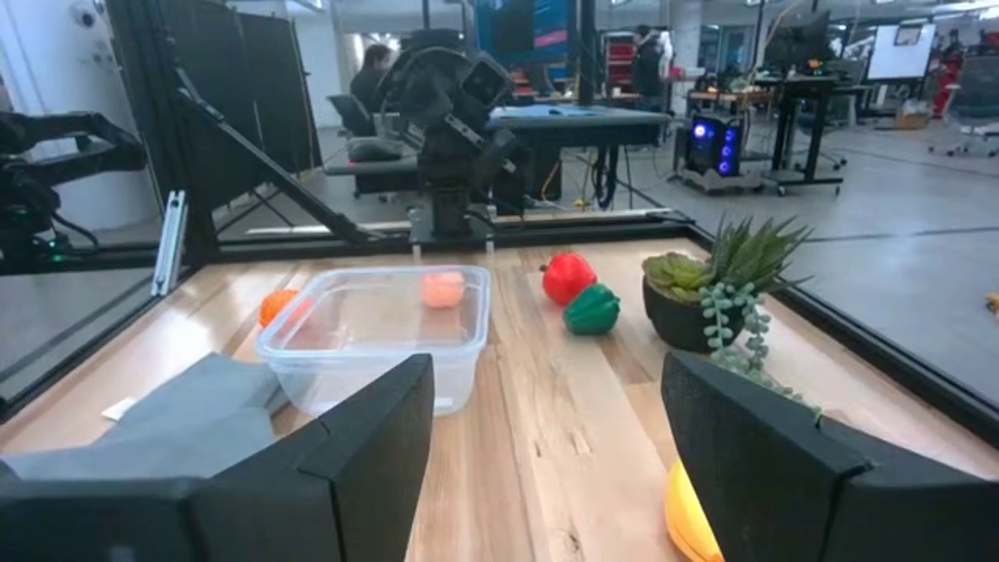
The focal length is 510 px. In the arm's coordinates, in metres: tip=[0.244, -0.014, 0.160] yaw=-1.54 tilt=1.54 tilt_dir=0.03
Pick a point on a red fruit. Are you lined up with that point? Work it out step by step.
Red fruit: at (570, 275)
Where the gripper would land if lowered vertically: below the image
Offset right in the image ≈ 0.065 m
Offset up in the image ≈ 0.420 m
Image right, in the arm's axes = (cos(yaw), sin(yaw)) = (cos(-1.54), sin(-1.54)) = (0.031, -1.000)
Image up, in the arm's axes = (-sin(yaw), cos(yaw)) = (1.000, 0.031)
Move = offset right × image right + offset up × image up = 0.065 × (0.031, -1.000) + 0.420 × (1.000, 0.031) = (0.422, -0.052) m
New position = tip + move = (0.244, -0.014) + (0.422, -0.052) = (0.666, -0.066) m
Distance to move = √(0.422² + (-0.052)²) = 0.425 m
Lined up (within 0.02 m)? 0.425 ≥ 0.02, so no
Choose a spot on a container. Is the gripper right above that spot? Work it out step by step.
Container: at (355, 322)
Where the gripper would land if lowered vertically: below the image
Offset right in the image ≈ -0.159 m
Offset up in the image ≈ 0.368 m
Image right, in the arm's axes = (cos(yaw), sin(yaw)) = (cos(-1.54), sin(-1.54)) = (0.031, -1.000)
Image up, in the arm's axes = (-sin(yaw), cos(yaw)) = (1.000, 0.031)
Move = offset right × image right + offset up × image up = -0.159 × (0.031, -1.000) + 0.368 × (1.000, 0.031) = (0.363, 0.170) m
New position = tip + move = (0.244, -0.014) + (0.363, 0.170) = (0.607, 0.156) m
Distance to move = √(0.363² + 0.170²) = 0.401 m
Lined up (within 0.02 m)? 0.401 ≥ 0.02, so no
